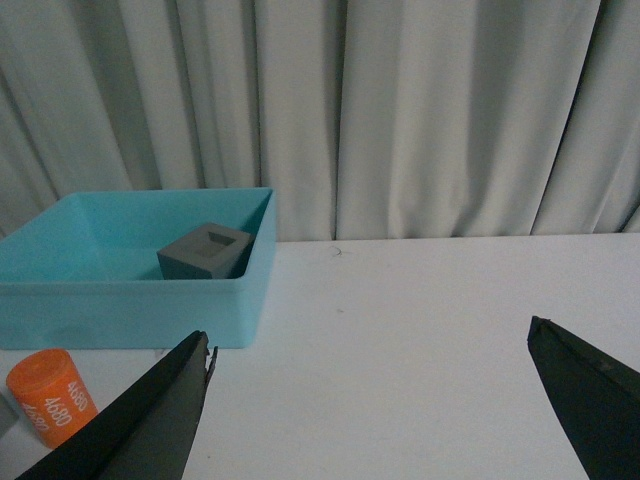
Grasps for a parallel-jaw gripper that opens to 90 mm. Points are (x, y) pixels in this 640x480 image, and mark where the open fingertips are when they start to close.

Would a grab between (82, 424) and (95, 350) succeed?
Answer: No

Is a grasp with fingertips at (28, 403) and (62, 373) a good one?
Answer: No

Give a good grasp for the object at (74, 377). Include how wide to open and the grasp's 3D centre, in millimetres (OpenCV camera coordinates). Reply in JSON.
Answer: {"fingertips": [[6, 418], [92, 369]], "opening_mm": 67, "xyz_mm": [-231, 127, 340]}

